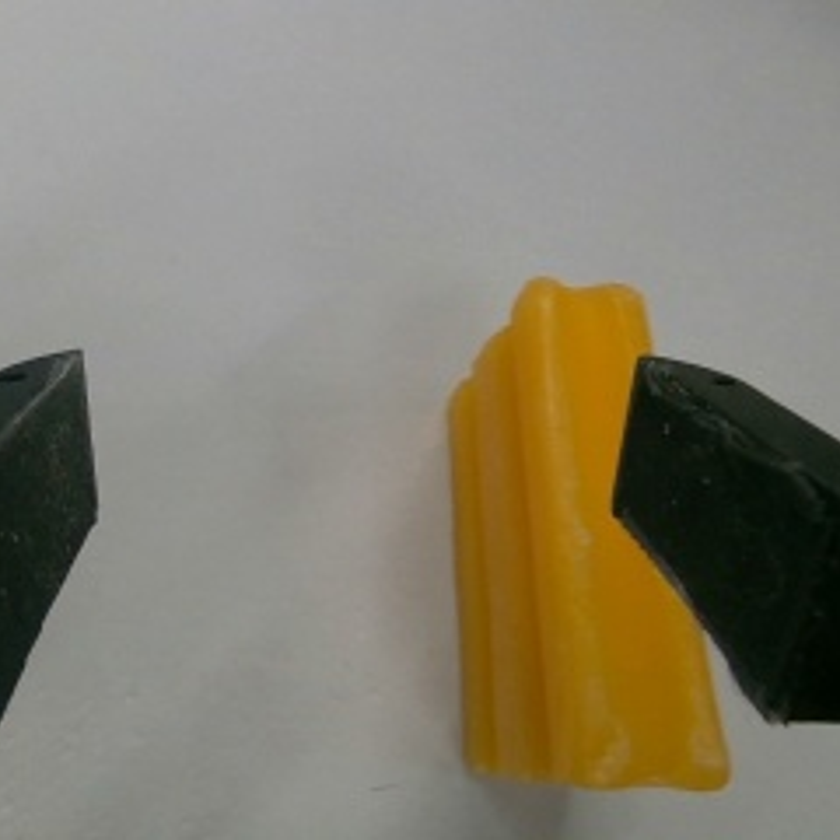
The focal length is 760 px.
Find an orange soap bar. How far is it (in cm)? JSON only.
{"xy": [589, 698], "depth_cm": 14.2}
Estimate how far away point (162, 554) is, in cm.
20.9
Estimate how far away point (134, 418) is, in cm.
22.4
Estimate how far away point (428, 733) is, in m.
0.197
